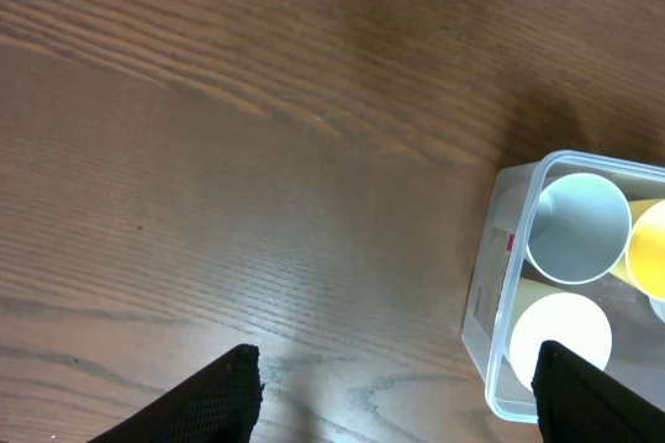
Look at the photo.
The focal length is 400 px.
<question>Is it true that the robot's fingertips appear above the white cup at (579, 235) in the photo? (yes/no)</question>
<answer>No</answer>
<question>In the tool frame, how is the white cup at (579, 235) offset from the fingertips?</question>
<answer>Right by 5.9 in, down by 3.0 in, forward by 8.1 in</answer>
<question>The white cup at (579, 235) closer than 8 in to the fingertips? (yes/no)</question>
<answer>No</answer>
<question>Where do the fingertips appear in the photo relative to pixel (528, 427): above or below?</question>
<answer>Above</answer>
